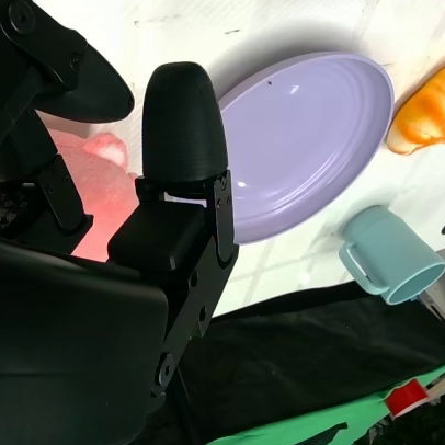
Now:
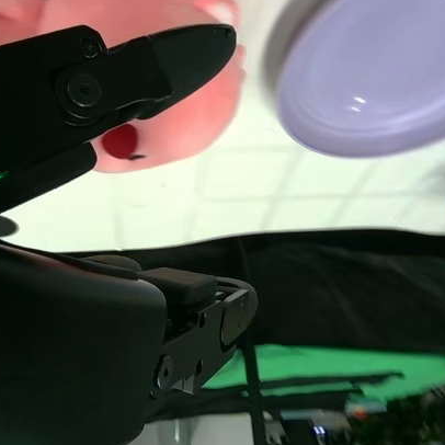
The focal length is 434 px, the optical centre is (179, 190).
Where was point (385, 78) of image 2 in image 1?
[262, 170]
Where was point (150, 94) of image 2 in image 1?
on the gripper
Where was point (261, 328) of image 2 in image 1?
[205, 421]
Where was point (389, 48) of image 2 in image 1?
[259, 147]
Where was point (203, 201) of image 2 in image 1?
hidden
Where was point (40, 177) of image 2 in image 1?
on the gripper
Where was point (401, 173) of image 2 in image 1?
[295, 242]
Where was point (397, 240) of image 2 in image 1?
[304, 295]
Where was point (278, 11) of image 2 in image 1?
hidden
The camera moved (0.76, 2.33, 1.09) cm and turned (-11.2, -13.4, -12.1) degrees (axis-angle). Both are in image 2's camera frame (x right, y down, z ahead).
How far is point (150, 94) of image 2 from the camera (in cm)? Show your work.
Match in image 1: it moves with the camera, so can't triangulate
Depth ≈ 9.5 cm
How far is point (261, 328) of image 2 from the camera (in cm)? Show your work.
Match in image 1: (205, 421)
Lens distortion: small
Without the rotation = (205, 421) rotated by (11.2, 13.4, 12.1) degrees = (265, 337)
Disparity in y = 337 - 328 = 9 px, too small to triangulate
Depth ≈ 79.5 cm
